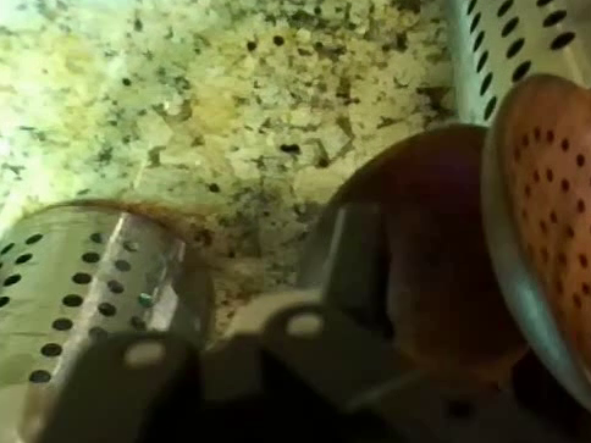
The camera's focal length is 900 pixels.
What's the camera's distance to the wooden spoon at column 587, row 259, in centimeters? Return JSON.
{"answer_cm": 19.8}

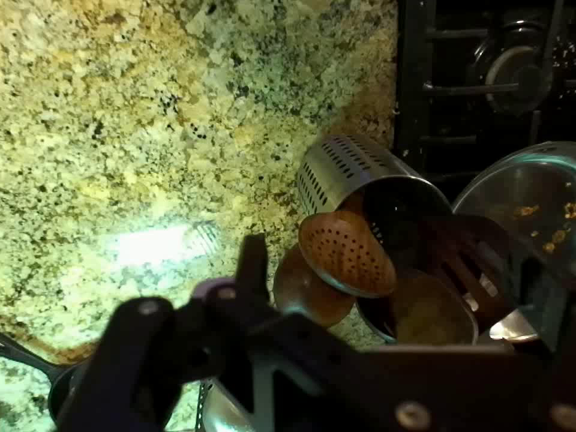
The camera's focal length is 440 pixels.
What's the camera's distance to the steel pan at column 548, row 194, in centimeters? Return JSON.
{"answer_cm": 56.3}

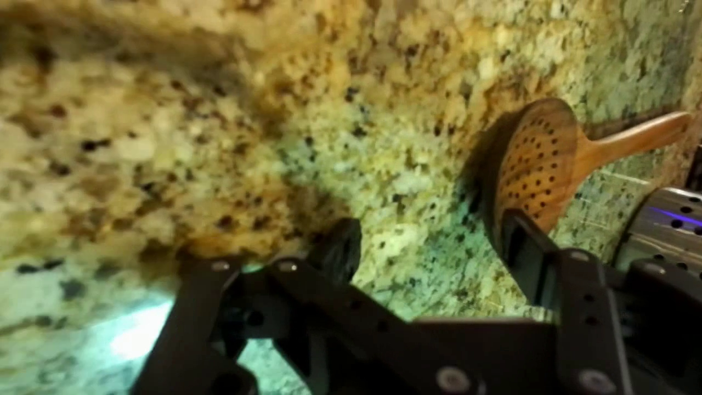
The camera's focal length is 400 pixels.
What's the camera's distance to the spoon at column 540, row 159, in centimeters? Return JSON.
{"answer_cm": 20.8}

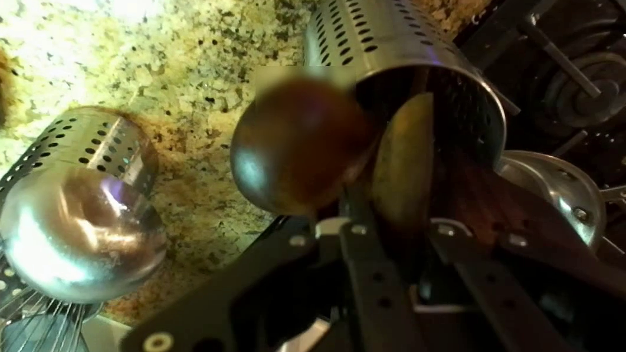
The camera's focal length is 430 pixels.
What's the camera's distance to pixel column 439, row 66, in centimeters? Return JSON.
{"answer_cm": 23.5}

